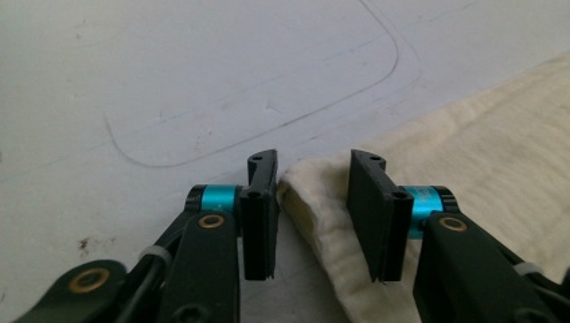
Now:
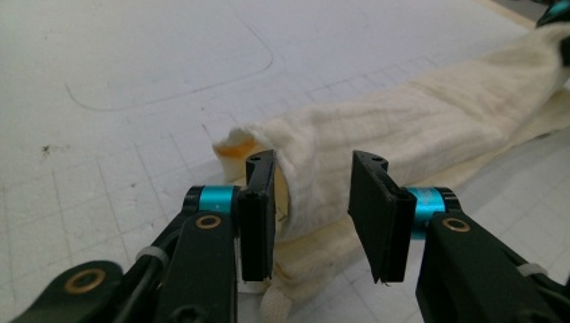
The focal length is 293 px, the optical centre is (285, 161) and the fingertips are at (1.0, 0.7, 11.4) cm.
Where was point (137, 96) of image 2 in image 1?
[202, 137]
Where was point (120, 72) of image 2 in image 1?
[176, 91]
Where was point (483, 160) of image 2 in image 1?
out of view
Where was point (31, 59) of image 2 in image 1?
[62, 76]
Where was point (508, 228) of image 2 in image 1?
out of view
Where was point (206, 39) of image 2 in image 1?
[293, 22]
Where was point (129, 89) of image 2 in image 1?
[191, 124]
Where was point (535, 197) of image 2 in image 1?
out of view
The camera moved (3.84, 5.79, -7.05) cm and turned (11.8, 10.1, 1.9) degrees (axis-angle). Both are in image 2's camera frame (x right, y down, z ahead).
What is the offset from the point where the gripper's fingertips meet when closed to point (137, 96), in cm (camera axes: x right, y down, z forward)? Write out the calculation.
In image 1: (202, 137)
Lens distortion: small
With the camera's turn undone = (202, 137) rotated by (-11.8, -10.1, -1.9) degrees = (142, 202)
Shift in y = 202 − 96 = 106 px
Pixels from centre = 202 − 161 = 41 px
Depth = (focal length × move down − pixels from centre × move ahead) ÷ shift = (293 × 5.79 − 41 × (-7.05)) ÷ 106 = (1696.47 − (-289.05)) ÷ 106 = 1985.52 ÷ 106 = 18.7 cm
Right of the camera = (x − centre x) × depth ÷ focal length = (137 − 285) × 18.7 ÷ 293 = -9.4 cm
Down from the camera = (y − centre y) × depth ÷ focal length = (96 − 161) × 18.7 ÷ 293 = -4.1 cm
From the fingertips = (right, down, depth) − fingertips = (-9.4, -4.1, 18.7) − (1.0, 0.7, 11.4) = (-10.4, -4.8, 7.3) cm
Between the fingers? no
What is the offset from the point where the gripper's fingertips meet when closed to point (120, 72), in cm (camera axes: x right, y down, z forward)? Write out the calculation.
In image 1: (176, 91)
Lens distortion: small
With the camera's turn undone = (176, 91) rotated by (-11.8, -10.1, -1.9) degrees = (115, 154)
Shift in y = 154 − 72 = 82 px
Pixels from centre = 154 − 161 = -7 px
Depth = (focal length × move down − pixels from centre × move ahead) ÷ shift = (293 × 5.79 − (-7) × (-7.05)) ÷ 82 = (1696.47 − 49.35) ÷ 82 = 1647.12 ÷ 82 = 20.1 cm
Right of the camera = (x − centre x) × depth ÷ focal length = (120 − 285) × 20.1 ÷ 293 = -11.3 cm
Down from the camera = (y − centre y) × depth ÷ focal length = (72 − 161) × 20.1 ÷ 293 = -6.1 cm
From the fingertips = (right, down, depth) − fingertips = (-11.3, -6.1, 20.1) − (1.0, 0.7, 11.4) = (-12.3, -6.8, 8.7) cm
Between the fingers? no
